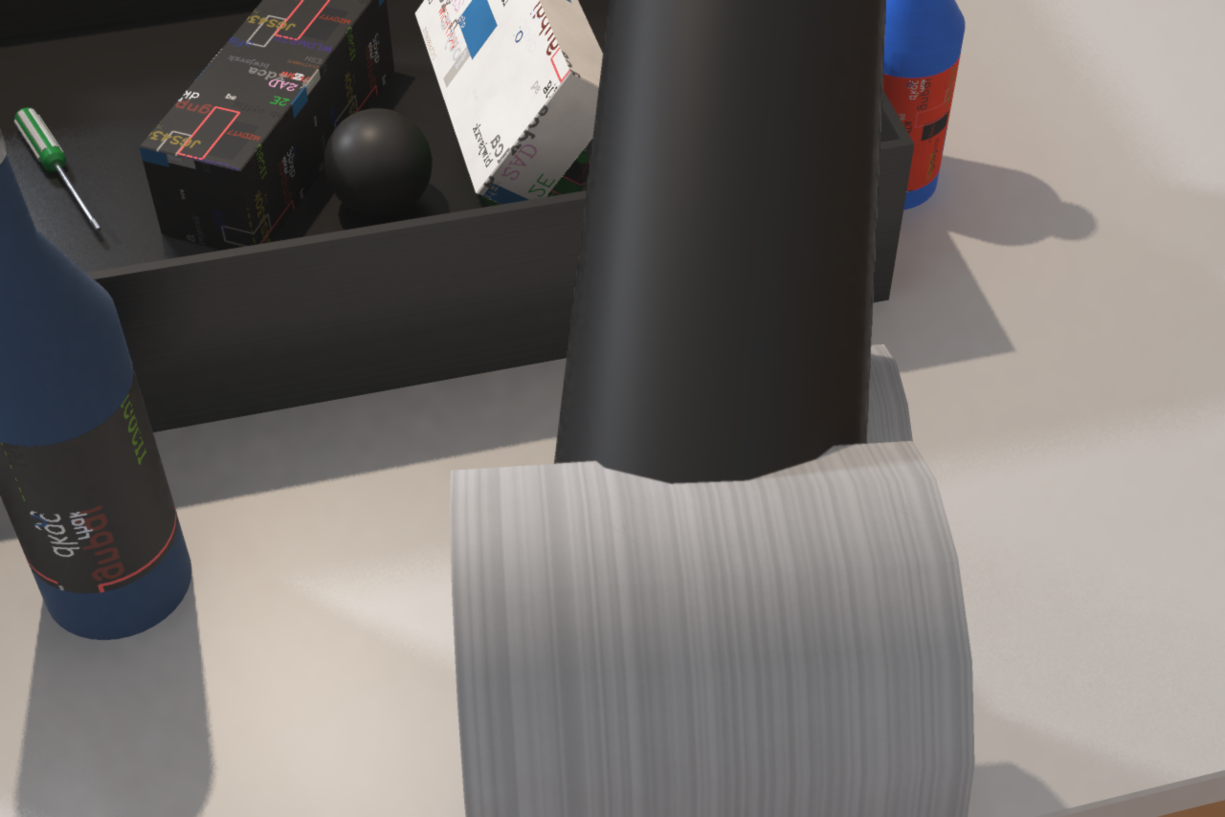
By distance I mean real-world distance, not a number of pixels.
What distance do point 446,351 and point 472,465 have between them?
71 millimetres

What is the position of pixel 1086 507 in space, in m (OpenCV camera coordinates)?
(0.257, 0.054, 0.936)

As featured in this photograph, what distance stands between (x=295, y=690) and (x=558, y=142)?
1.077 ft

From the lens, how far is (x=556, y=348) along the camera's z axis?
1004 millimetres

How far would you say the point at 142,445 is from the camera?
2.665 ft

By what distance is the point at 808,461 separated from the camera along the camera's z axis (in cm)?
41.1

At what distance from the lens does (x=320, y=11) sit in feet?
3.67

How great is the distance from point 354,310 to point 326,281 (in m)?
0.03

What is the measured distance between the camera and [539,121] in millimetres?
941

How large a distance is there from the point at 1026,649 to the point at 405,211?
47.4 centimetres

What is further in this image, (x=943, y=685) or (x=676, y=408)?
(x=676, y=408)

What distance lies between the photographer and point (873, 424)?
689mm

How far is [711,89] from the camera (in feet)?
1.46

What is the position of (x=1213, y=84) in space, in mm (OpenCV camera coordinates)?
(413, -223, 1187)

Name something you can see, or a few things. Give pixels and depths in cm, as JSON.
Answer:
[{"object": "box", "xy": [264, 119], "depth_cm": 104.4}]

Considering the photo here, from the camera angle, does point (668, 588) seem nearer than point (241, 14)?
Yes

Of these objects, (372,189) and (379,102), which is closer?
(372,189)

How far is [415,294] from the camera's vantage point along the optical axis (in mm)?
945
